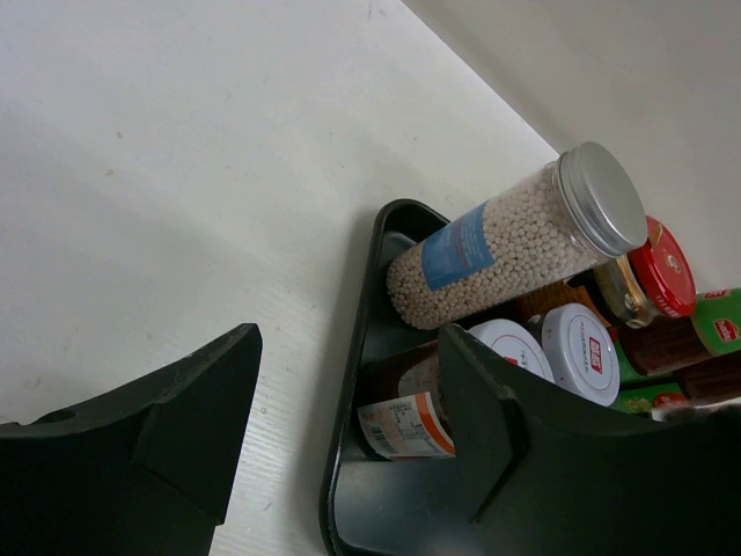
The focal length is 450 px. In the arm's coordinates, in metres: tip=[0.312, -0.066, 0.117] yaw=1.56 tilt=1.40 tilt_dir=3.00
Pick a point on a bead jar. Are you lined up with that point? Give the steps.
Bead jar: at (572, 217)
Where the gripper would land, going straight down: (225, 396)
Error right in the image: about 0.100 m
Error up in the image: about 0.069 m
Image right, in the arm's axes = (cos(yaw), sin(yaw)) = (cos(1.56), sin(1.56)) = (0.011, 1.000)
Image up, in the arm's axes = (-sin(yaw), cos(yaw)) = (-1.000, 0.011)
Move = error right * image right + error up * image up = 0.100 * (0.011, 1.000) + 0.069 * (-1.000, 0.011) = (-0.068, 0.101) m
New position = tip + move = (0.312, -0.066) + (-0.068, 0.101) = (0.244, 0.035) m
Length of the move = sqrt((-0.068)^2 + 0.101^2) = 0.122 m
Lined up (within 0.02 m)? 0.122 >= 0.02, so no
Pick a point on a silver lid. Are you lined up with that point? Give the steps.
Silver lid: at (603, 202)
Where the gripper would land, going straight down: (225, 396)
Error right in the image: about 0.107 m
Error up in the image: about 0.073 m
Image right, in the arm's axes = (cos(yaw), sin(yaw)) = (cos(1.56), sin(1.56)) = (0.011, 1.000)
Image up, in the arm's axes = (-sin(yaw), cos(yaw)) = (-1.000, 0.011)
Move = error right * image right + error up * image up = 0.107 * (0.011, 1.000) + 0.073 * (-1.000, 0.011) = (-0.072, 0.108) m
New position = tip + move = (0.312, -0.066) + (-0.072, 0.108) = (0.240, 0.042) m
Length of the move = sqrt((-0.072)^2 + 0.108^2) = 0.130 m
Lined up (within 0.02 m)? 0.130 >= 0.02, so no
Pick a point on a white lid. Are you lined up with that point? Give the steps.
White lid: at (505, 336)
Where the gripper would land, going straight down: (225, 396)
Error right in the image: about 0.097 m
Error up in the image: about 0.023 m
Image right, in the arm's axes = (cos(yaw), sin(yaw)) = (cos(1.56), sin(1.56)) = (0.011, 1.000)
Image up, in the arm's axes = (-sin(yaw), cos(yaw)) = (-1.000, 0.011)
Move = error right * image right + error up * image up = 0.097 * (0.011, 1.000) + 0.023 * (-1.000, 0.011) = (-0.022, 0.097) m
New position = tip + move = (0.312, -0.066) + (-0.022, 0.097) = (0.290, 0.031) m
Length of the move = sqrt((-0.022)^2 + 0.097^2) = 0.099 m
Lined up (within 0.02 m)? 0.099 >= 0.02, so no
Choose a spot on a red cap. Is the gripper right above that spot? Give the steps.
Red cap: at (660, 265)
Where the gripper would land, going straight down: (225, 396)
Error right in the image: about 0.194 m
Error up in the image: about 0.074 m
Image right, in the arm's axes = (cos(yaw), sin(yaw)) = (cos(1.56), sin(1.56)) = (0.011, 1.000)
Image up, in the arm's axes = (-sin(yaw), cos(yaw)) = (-1.000, 0.011)
Move = error right * image right + error up * image up = 0.194 * (0.011, 1.000) + 0.074 * (-1.000, 0.011) = (-0.072, 0.195) m
New position = tip + move = (0.312, -0.066) + (-0.072, 0.195) = (0.240, 0.129) m
Length of the move = sqrt((-0.072)^2 + 0.195^2) = 0.208 m
Lined up (within 0.02 m)? 0.208 >= 0.02, so no
